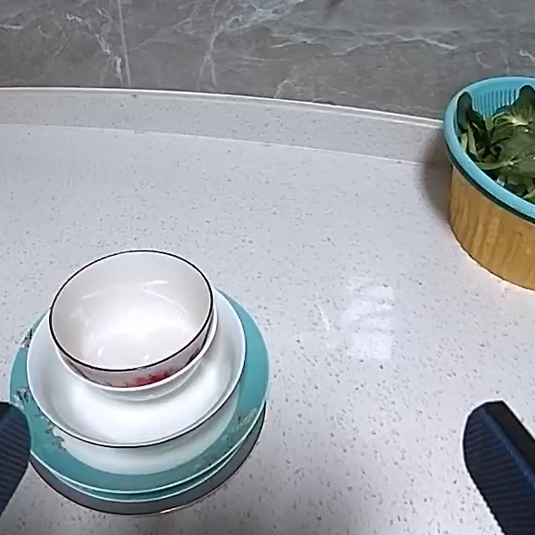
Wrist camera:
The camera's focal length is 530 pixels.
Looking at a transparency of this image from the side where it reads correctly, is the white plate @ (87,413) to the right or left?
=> left
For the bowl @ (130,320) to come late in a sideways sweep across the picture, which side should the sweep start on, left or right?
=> right
